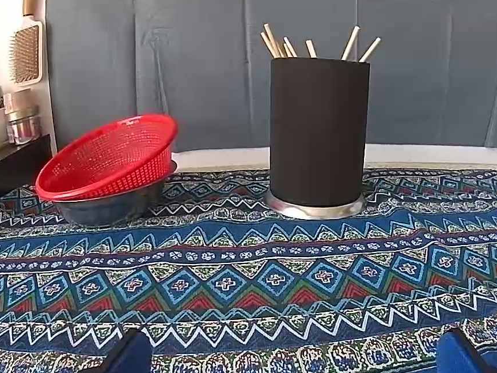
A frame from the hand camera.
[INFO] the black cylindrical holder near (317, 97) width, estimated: 10.3 cm
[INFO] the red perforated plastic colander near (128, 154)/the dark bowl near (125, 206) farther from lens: The red perforated plastic colander
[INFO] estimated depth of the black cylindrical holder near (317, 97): 32.6 cm
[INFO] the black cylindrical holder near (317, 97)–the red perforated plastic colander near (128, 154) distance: 26.5 cm
